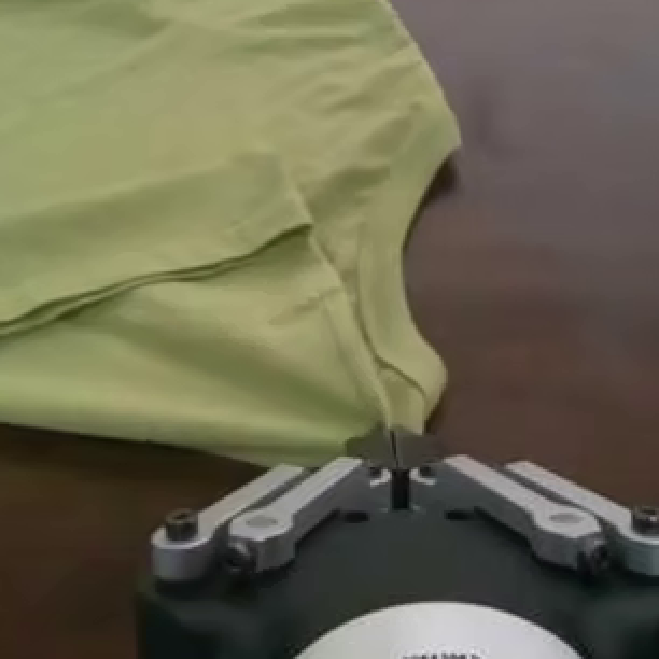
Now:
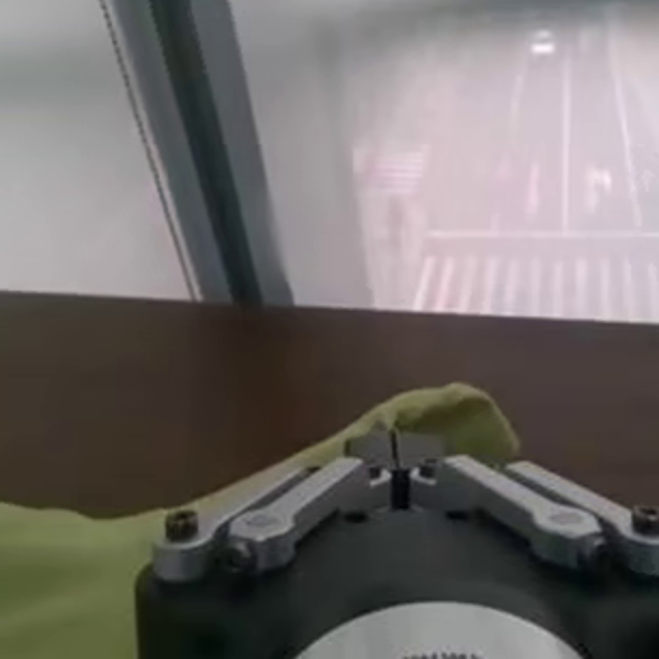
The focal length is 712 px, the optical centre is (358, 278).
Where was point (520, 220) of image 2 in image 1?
out of view
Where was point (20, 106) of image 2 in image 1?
out of view
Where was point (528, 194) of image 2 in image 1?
out of view
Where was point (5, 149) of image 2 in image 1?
out of view
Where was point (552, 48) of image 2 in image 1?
out of view
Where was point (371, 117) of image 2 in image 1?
out of view
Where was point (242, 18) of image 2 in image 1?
out of view
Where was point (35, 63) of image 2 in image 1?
out of view
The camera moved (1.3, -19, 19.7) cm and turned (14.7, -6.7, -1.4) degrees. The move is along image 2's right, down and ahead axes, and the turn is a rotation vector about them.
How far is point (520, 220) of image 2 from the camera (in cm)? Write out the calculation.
Match in image 1: out of view, so can't triangulate
Depth ~ 60.6 cm
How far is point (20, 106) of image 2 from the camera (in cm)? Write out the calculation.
Match in image 1: out of view, so can't triangulate
Depth ~ 67.0 cm
